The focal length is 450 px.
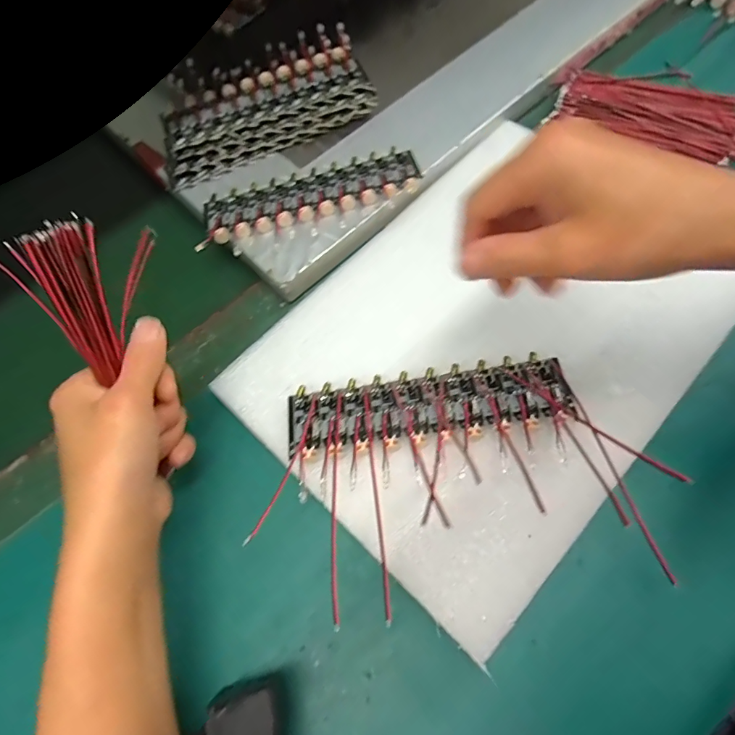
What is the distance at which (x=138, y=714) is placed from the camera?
0.590ft

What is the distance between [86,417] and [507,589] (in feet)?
0.709

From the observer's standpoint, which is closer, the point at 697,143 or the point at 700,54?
the point at 697,143

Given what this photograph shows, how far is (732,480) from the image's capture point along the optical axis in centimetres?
27.2

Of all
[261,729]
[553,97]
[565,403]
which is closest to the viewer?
[261,729]

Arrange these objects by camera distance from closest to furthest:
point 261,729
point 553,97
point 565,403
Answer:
1. point 261,729
2. point 565,403
3. point 553,97

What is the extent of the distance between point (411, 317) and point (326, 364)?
6.2 cm

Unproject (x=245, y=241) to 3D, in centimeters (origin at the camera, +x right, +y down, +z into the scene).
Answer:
(-8.8, -9.1, 32.9)

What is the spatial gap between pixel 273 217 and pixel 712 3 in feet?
1.535

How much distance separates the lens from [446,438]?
0.255 m

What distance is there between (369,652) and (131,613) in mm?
114

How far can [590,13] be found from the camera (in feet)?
1.409

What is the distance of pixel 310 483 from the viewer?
0.253 m

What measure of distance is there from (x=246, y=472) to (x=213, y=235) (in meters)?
0.172

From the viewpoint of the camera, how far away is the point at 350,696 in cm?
22.2

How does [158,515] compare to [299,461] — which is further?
[299,461]

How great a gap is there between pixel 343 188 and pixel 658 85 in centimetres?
28.6

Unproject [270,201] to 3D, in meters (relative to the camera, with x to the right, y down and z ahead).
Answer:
(-0.073, -0.125, 0.344)

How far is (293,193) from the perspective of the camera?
0.346m

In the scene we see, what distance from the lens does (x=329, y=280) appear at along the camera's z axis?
325 mm

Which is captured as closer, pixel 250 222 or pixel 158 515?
pixel 158 515

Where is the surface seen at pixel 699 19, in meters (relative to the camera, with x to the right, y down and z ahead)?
(0.304, -0.318, 0.416)

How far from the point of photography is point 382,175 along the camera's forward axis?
34.3 cm
